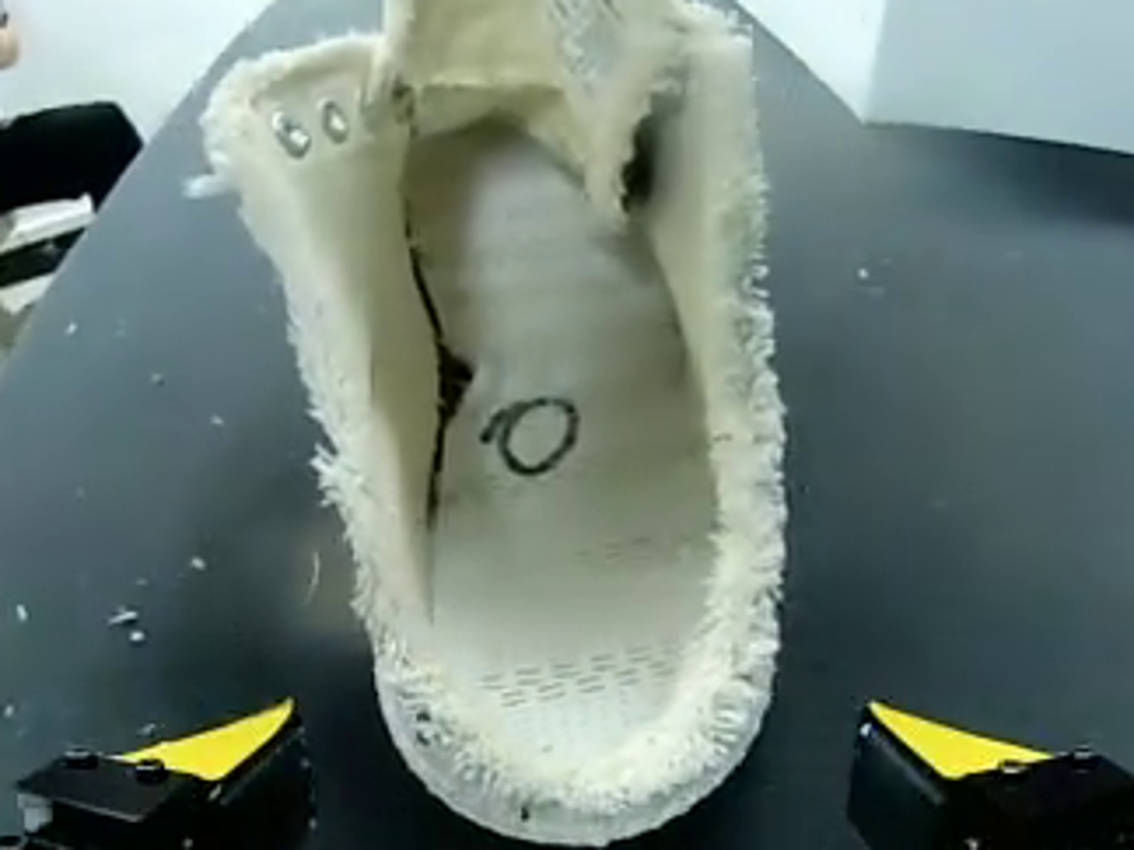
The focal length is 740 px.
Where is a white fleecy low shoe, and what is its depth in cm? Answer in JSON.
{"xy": [519, 540], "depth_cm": 15.8}
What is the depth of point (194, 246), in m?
0.254
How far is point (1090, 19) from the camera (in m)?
0.256
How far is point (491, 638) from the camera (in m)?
0.143
